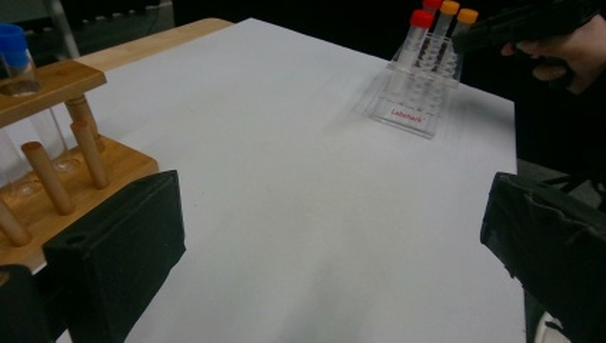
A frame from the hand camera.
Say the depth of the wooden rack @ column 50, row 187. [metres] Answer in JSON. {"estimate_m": 0.198}
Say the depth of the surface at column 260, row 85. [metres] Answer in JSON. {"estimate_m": 0.424}
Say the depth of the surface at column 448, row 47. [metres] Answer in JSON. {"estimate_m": 0.417}
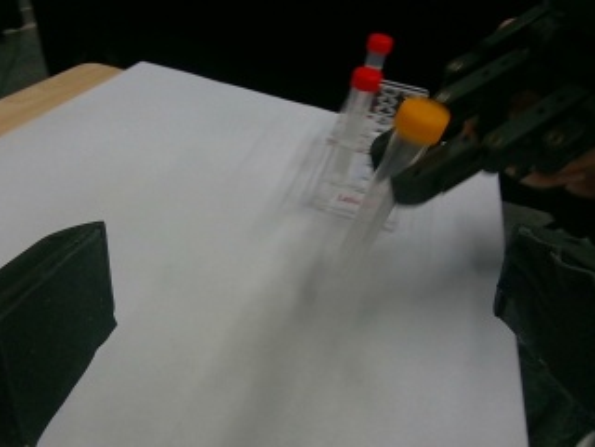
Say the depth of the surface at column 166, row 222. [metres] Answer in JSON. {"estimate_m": 0.335}
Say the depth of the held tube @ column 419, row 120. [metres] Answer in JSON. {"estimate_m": 0.172}
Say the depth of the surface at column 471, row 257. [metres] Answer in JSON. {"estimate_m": 0.366}
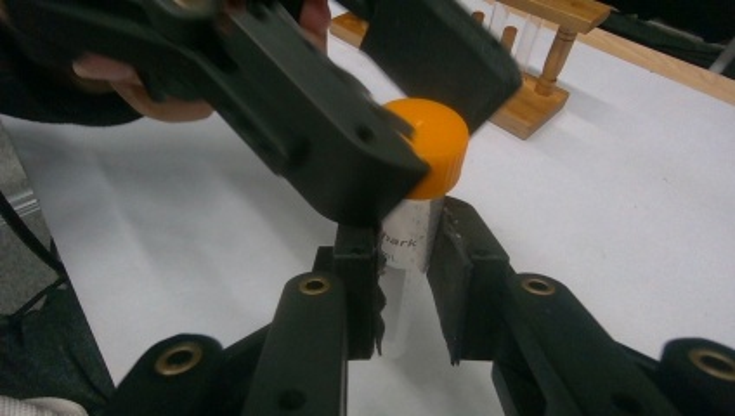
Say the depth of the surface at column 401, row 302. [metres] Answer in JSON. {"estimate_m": 0.106}
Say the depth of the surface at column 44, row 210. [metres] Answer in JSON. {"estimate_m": 0.246}
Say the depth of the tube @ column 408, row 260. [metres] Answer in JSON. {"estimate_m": 0.093}
